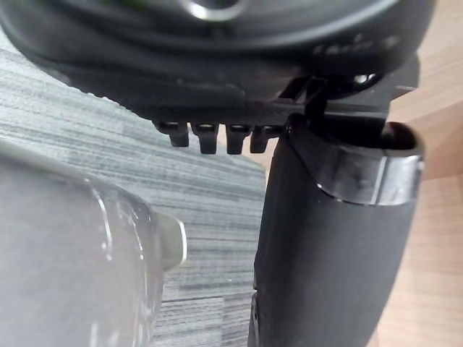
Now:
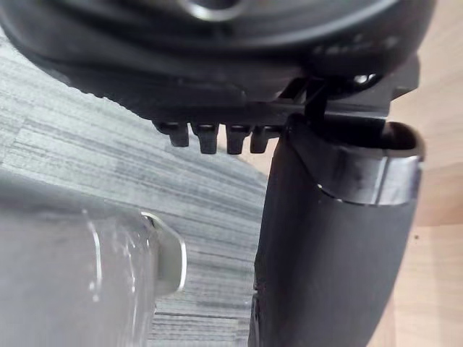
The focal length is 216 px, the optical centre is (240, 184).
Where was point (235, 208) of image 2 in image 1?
[210, 189]
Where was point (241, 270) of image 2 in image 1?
[222, 250]
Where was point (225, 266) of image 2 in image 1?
[205, 248]
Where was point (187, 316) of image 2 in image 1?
[170, 302]
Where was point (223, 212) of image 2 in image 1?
[197, 195]
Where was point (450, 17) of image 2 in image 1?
out of view
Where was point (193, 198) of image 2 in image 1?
[163, 183]
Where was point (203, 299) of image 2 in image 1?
[186, 283]
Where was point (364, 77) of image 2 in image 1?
on the gripper
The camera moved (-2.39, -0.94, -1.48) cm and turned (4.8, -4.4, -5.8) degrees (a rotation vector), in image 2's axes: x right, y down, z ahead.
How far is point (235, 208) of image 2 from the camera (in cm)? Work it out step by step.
Same point in image 1: (210, 189)
Lens distortion: small
Without the rotation = (210, 189) rotated by (-4.8, 4.4, 5.8) degrees = (225, 205)
Parallax in x = 225 - 235 = -10 px
Pixels from centre = 225 - 240 = -15 px
Depth = (focal length · move right - pixels from centre · move ahead) / parallax = (216 · (-2.39) - (-15) · (-1.48)) / (-10) = (-516.24 - 22.2) / (-10) = -538.44 / (-10) = 53.8 cm
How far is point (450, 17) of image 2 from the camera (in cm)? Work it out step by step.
Same point in image 1: out of view, so can't triangulate
Estimated depth ≈ 19.1 cm
